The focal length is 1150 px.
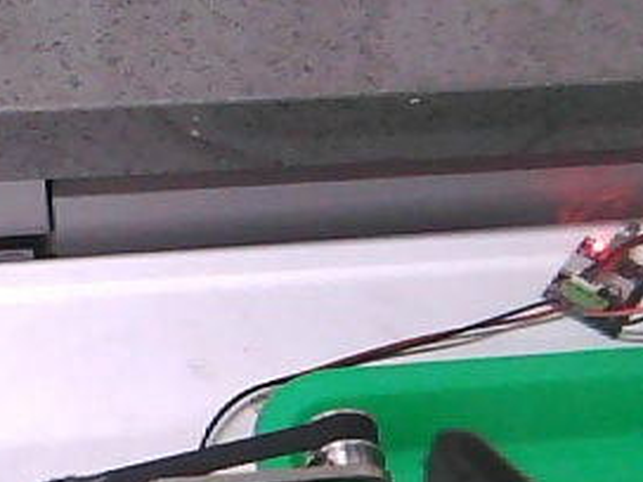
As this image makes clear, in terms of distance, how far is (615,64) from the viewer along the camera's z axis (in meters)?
0.516

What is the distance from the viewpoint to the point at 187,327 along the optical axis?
0.508 metres

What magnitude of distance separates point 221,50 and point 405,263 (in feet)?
0.439

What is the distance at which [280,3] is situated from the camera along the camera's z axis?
0.535m

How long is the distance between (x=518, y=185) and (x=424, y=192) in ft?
0.146

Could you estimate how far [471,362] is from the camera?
0.468 m

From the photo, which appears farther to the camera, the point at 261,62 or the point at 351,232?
the point at 351,232

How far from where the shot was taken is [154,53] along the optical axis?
0.499 meters

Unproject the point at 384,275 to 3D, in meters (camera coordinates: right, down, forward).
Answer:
(0.029, 0.016, 0.544)

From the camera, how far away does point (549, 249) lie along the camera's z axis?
0.565 metres

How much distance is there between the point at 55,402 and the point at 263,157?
0.451 feet

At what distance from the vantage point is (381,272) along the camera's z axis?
0.544 metres

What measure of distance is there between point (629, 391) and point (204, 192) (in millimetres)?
199

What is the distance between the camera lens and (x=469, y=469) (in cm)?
11.0

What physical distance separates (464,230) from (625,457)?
141 mm

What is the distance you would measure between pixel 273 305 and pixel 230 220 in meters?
0.050

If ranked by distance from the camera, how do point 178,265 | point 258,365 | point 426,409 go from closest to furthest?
point 426,409 → point 258,365 → point 178,265

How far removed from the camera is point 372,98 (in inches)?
19.30

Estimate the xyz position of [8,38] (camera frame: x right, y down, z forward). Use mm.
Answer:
(-138, -90, 499)

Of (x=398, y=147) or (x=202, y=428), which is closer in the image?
(x=202, y=428)

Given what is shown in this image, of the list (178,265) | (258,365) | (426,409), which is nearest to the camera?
(426,409)

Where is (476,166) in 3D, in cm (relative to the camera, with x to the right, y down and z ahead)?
(7.1, -3.5, 54.9)
